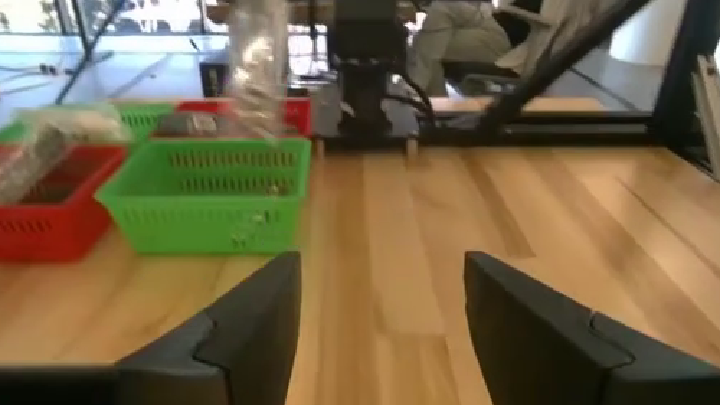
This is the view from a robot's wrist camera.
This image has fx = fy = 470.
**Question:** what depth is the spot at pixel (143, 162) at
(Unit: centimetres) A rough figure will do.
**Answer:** 40 cm

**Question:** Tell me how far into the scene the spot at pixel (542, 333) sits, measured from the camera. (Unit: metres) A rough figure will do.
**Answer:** 0.07 m

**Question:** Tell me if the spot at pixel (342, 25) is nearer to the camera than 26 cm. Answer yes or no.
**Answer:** no

